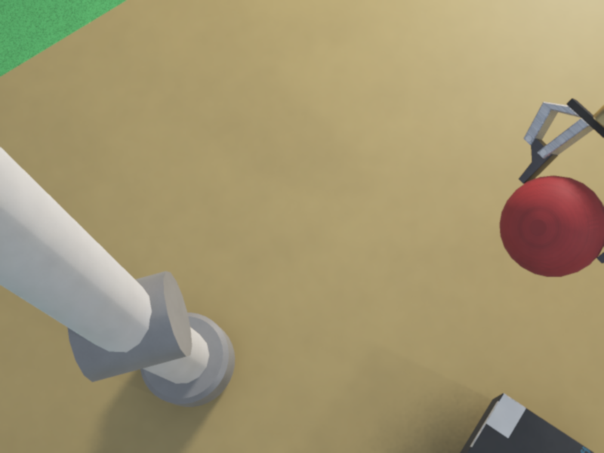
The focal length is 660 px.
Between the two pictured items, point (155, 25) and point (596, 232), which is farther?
point (155, 25)

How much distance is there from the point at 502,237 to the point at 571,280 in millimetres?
132

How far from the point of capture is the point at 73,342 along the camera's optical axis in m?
0.41

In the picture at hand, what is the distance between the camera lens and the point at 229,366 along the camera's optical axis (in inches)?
21.96

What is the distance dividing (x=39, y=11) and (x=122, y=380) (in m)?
1.63

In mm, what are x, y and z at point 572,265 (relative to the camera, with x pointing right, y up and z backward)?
(188, -27, -461)

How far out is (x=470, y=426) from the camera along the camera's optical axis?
21.47 inches

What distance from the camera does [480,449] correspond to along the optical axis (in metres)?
0.49

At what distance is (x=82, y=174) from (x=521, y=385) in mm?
455

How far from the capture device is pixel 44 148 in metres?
0.68

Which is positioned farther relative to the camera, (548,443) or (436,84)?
(436,84)

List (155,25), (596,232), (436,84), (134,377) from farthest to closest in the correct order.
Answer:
1. (155,25)
2. (436,84)
3. (134,377)
4. (596,232)

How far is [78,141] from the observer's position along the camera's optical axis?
26.63 inches

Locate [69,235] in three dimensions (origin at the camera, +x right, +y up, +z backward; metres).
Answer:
(-0.107, -0.004, -0.304)

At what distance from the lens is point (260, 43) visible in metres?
0.70

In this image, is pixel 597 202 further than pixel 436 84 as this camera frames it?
No

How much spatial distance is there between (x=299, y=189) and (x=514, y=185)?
20.0 centimetres

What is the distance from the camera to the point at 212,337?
0.56m

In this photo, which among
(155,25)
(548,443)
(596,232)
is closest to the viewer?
(596,232)

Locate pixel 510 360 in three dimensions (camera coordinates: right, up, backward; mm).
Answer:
(176, -113, -560)

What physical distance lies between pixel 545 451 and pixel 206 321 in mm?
283

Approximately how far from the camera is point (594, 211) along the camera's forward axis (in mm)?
454

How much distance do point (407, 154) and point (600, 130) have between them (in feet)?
0.67
